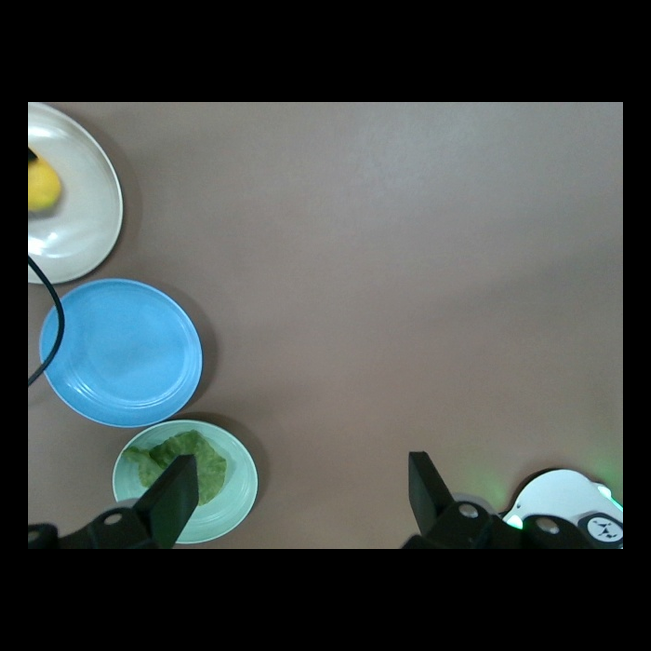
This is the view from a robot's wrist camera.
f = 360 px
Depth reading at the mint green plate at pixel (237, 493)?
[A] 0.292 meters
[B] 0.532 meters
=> [B]
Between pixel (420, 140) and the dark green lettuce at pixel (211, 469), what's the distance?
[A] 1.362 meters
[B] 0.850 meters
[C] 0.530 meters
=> [C]
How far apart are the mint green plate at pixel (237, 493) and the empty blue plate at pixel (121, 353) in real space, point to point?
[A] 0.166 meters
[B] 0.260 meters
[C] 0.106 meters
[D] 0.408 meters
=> [B]
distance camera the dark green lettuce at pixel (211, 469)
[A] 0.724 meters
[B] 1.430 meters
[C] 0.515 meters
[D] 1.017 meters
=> [C]
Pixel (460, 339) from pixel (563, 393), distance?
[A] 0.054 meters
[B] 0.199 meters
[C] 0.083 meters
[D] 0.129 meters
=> [B]
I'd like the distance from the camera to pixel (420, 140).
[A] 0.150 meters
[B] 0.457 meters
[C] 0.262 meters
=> [B]
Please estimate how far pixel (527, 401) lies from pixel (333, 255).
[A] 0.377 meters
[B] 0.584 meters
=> [A]
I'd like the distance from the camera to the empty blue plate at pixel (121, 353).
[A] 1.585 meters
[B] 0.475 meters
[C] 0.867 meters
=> [B]
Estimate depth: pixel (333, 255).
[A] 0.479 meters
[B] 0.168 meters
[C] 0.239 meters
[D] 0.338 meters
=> [A]
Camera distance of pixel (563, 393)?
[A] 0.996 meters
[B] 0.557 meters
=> [B]
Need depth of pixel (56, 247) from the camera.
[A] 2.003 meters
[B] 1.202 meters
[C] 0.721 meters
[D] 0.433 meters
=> [D]
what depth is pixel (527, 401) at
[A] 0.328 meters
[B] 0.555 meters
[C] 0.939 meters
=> [B]
